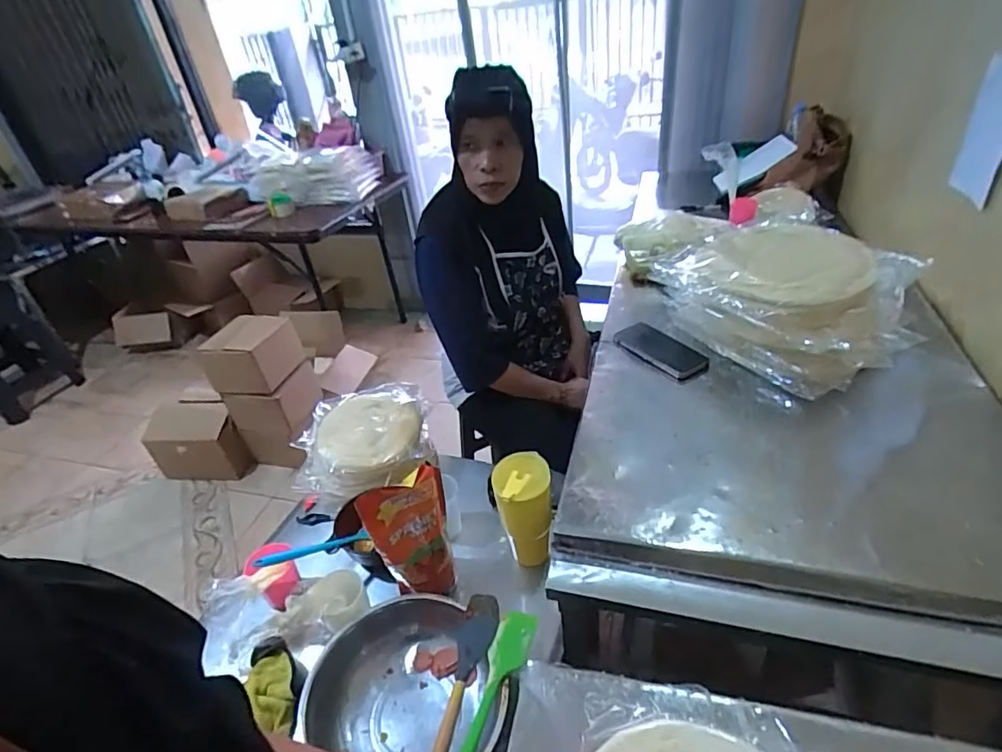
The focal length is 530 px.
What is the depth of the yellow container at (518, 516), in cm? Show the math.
Endpoints: (520, 452), (523, 566)
True size ≈ 18.9 cm
Size in the image = √((523 − 520)² + (566 − 452)²) = 114 px
Depth = focal length × true size ÷ size in the image = 530 × 18.9 ÷ 114 = 87.9 cm
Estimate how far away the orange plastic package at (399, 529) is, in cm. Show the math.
Endpoints: (424, 463), (443, 594)
True size ≈ 20.6 cm
Size in the image = √((443 − 424)² + (594 − 463)²) = 132 px
Depth = focal length × true size ÷ size in the image = 530 × 20.6 ÷ 132 = 82.7 cm
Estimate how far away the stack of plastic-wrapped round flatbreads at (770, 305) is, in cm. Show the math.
Endpoints: (616, 235), (918, 341)
True size ≈ 57.9 cm
Size in the image = √((918 − 616)² + (341 − 235)²) = 320 px
Depth = focal length × true size ÷ size in the image = 530 × 57.9 ÷ 320 = 95.9 cm
